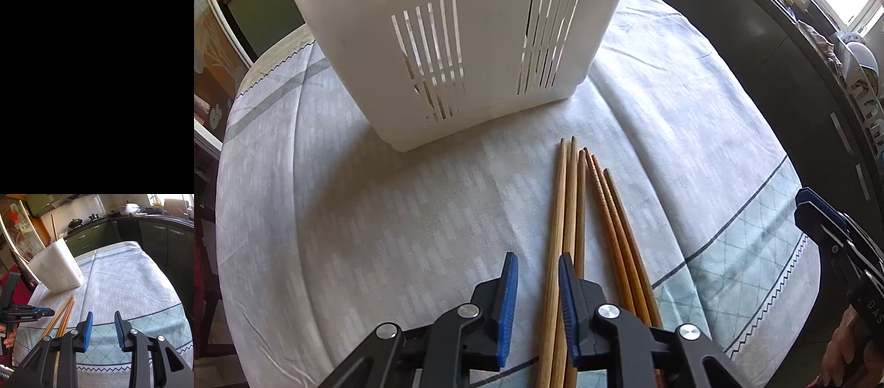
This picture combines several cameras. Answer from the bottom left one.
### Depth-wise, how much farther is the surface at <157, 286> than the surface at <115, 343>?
by 3.7 centimetres

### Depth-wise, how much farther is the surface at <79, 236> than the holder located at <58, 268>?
by 123.2 centimetres

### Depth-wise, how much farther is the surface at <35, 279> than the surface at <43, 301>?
by 54.8 centimetres

